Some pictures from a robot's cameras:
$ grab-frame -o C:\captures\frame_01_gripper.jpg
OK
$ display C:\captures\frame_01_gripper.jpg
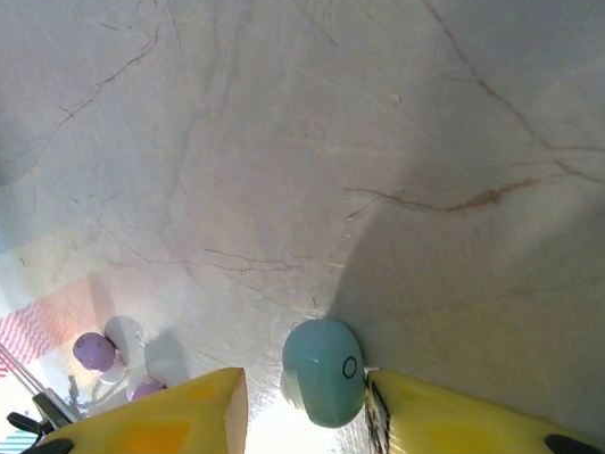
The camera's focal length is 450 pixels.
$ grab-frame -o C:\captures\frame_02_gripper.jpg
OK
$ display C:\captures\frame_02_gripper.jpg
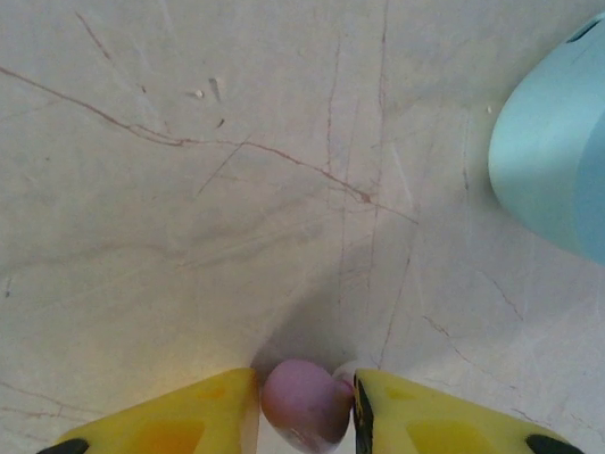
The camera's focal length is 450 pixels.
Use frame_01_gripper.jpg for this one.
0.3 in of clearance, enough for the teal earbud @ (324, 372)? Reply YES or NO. NO.
